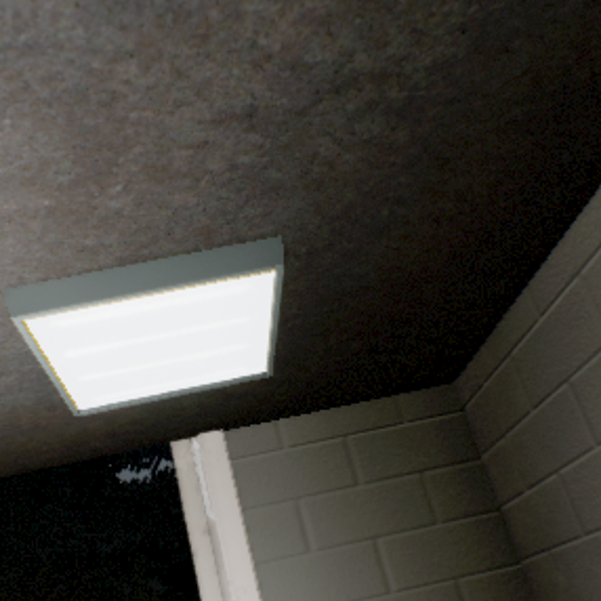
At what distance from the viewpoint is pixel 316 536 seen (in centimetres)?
197

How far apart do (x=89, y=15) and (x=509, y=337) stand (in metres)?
1.40

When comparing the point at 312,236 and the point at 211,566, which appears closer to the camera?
the point at 312,236

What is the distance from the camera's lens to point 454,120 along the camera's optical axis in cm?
115

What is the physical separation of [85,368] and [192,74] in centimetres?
73

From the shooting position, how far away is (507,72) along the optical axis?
109 centimetres

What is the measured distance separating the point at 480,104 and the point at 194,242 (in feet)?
1.67

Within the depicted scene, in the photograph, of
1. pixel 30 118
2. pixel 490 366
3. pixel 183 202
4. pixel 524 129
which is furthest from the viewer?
pixel 490 366

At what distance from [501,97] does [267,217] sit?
41cm

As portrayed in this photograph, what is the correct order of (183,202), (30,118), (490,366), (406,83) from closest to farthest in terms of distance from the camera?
(30,118) → (406,83) → (183,202) → (490,366)

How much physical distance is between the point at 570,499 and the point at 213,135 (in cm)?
127

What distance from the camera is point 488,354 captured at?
6.56 ft

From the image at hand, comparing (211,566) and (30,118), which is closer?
(30,118)

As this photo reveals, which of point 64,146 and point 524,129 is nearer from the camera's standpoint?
point 64,146

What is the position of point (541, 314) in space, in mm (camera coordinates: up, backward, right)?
(-49, -1705, 569)

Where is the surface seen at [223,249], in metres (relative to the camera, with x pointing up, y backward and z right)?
(0.09, -1.25, -0.15)

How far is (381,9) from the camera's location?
0.92 metres

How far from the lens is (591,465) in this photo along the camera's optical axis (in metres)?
1.58

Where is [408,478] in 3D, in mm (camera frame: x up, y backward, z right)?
(-567, -2091, 334)

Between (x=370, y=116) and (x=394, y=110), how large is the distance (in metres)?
0.04

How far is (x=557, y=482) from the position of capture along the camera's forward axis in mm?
1727

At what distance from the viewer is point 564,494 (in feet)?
5.60

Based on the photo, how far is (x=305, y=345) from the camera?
67.7 inches
